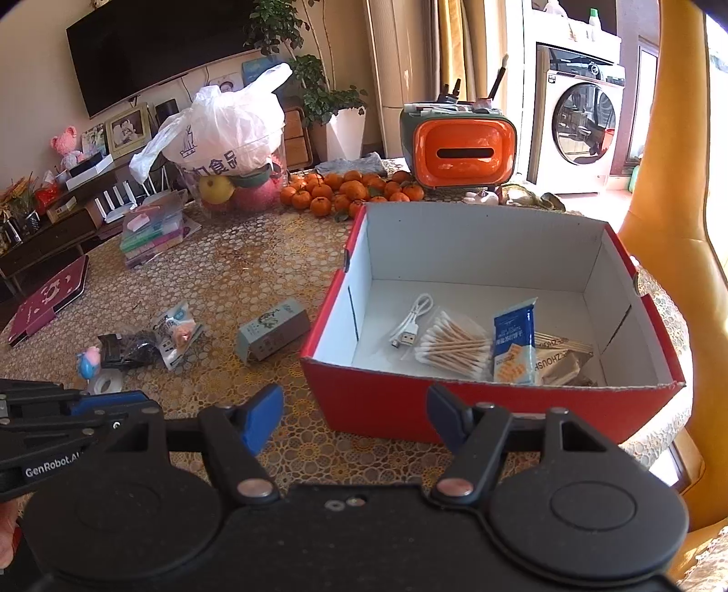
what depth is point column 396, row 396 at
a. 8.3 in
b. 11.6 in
a. 8.3 in
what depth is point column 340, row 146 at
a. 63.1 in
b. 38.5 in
a. 63.1 in
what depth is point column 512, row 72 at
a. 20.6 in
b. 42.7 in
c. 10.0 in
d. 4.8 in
b. 42.7 in
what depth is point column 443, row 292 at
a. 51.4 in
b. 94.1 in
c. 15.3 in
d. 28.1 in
c. 15.3 in
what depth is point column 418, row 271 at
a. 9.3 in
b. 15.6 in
b. 15.6 in
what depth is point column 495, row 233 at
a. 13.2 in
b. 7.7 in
a. 13.2 in
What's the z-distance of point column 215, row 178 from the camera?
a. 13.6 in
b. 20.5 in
b. 20.5 in
